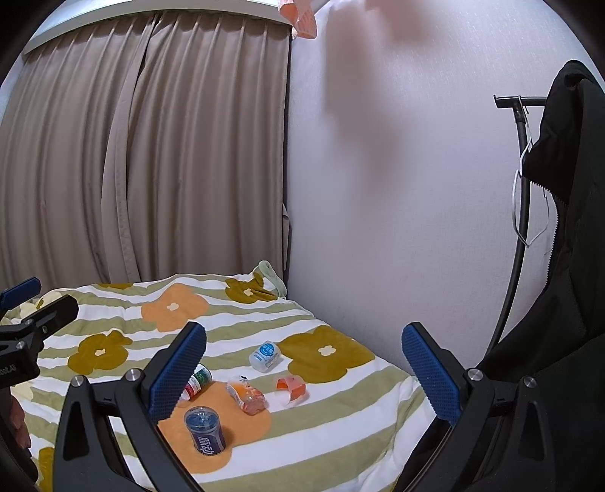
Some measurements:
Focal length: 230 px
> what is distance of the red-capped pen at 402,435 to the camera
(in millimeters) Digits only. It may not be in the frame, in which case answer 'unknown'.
unknown
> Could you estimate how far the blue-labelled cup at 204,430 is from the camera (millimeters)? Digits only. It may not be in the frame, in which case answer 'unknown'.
287
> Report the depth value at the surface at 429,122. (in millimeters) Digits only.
649
